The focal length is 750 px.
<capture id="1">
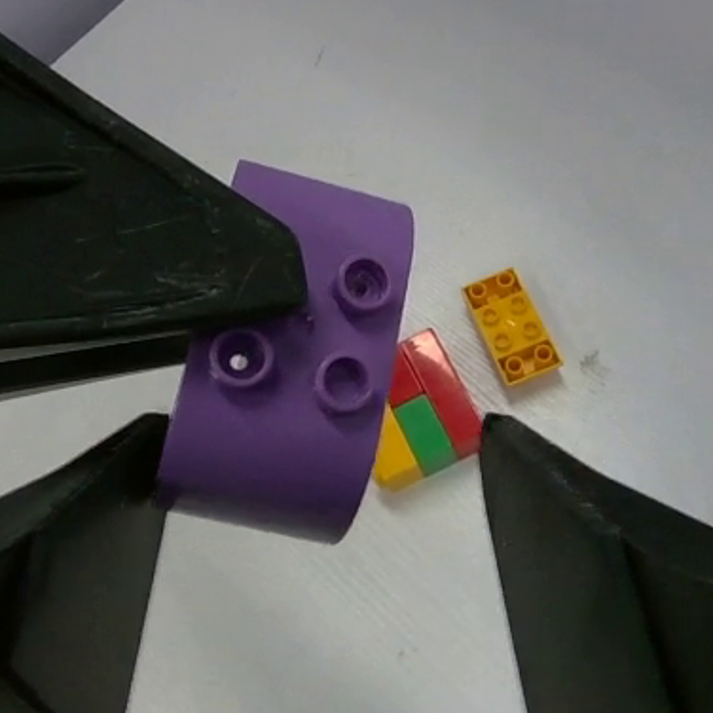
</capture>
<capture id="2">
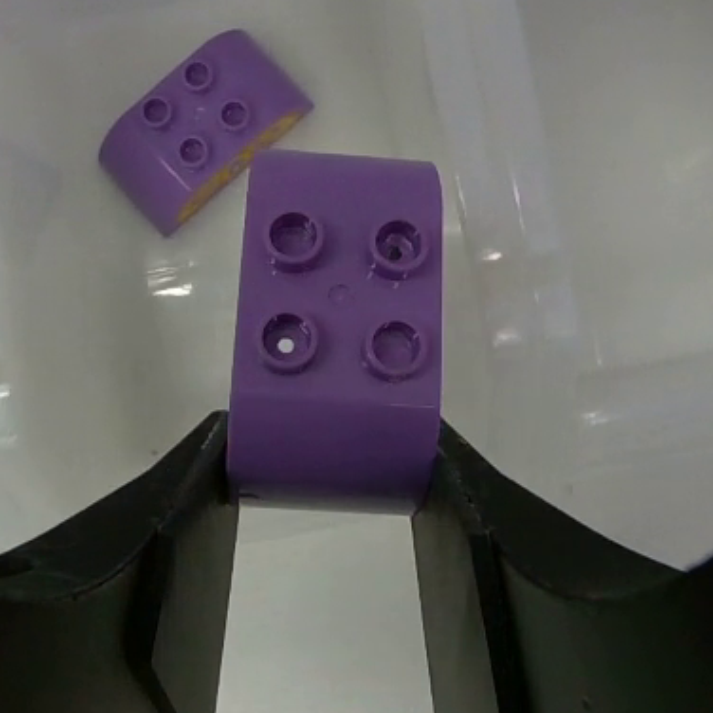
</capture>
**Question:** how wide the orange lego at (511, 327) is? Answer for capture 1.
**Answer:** ~31 mm

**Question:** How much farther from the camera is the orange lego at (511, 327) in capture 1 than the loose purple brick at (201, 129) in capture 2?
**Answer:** 178 mm

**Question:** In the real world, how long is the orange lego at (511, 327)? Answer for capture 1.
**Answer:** ~62 mm

